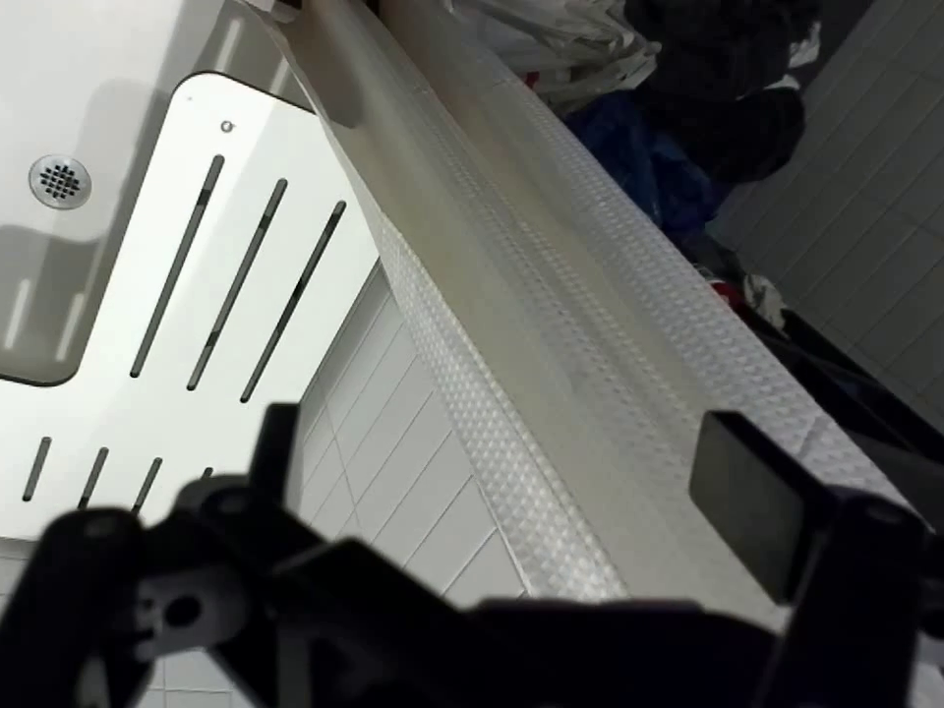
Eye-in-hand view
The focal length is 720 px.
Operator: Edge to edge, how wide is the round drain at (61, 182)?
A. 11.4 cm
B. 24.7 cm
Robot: A. 11.4 cm
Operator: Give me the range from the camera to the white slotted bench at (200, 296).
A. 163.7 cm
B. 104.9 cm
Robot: B. 104.9 cm
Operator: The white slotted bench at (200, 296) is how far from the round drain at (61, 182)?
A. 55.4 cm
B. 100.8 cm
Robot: A. 55.4 cm
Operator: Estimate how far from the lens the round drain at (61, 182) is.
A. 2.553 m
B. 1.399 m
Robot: B. 1.399 m
